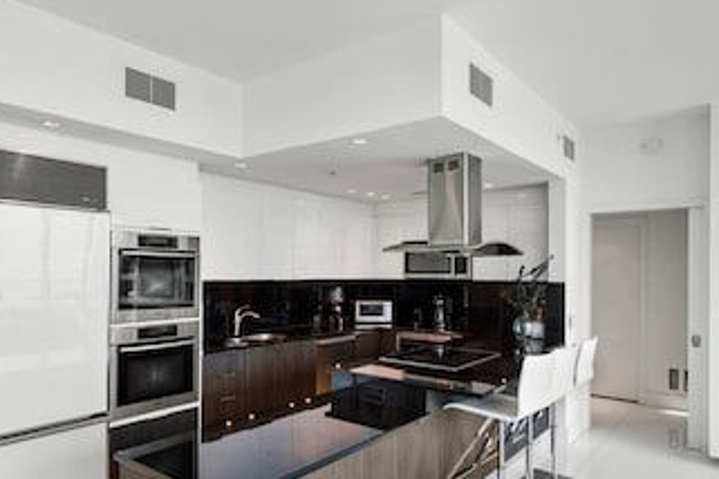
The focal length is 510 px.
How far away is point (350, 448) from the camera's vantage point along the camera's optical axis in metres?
2.10

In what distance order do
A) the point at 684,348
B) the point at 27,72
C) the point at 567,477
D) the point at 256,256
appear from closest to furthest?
the point at 27,72 → the point at 567,477 → the point at 256,256 → the point at 684,348

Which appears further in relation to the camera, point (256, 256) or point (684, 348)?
point (684, 348)

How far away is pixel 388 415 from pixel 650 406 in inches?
181

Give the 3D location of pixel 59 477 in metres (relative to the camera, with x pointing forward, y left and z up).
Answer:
(2.66, 1.76, -1.40)

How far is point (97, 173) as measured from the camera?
2.97 metres

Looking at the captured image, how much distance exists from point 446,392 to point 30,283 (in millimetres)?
2408

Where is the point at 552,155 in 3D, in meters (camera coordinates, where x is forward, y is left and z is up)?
(4.41, -1.48, 0.64)

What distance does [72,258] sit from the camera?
2.79 meters

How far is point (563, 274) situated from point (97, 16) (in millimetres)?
4136

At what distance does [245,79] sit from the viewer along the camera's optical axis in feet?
11.2

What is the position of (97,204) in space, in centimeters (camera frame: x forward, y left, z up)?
(297, 164, 21)

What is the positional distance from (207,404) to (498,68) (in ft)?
10.5

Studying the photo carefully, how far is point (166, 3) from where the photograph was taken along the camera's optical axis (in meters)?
2.45

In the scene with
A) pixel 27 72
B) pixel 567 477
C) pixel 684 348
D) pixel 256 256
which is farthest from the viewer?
pixel 684 348

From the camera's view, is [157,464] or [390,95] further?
[390,95]

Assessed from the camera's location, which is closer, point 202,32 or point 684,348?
point 202,32

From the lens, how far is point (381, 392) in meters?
2.95

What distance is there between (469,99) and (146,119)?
6.03 feet

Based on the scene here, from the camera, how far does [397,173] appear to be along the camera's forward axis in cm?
428

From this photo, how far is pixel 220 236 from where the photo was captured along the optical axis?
4262 millimetres

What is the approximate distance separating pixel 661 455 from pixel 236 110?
4.40m

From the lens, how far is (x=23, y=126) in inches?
104
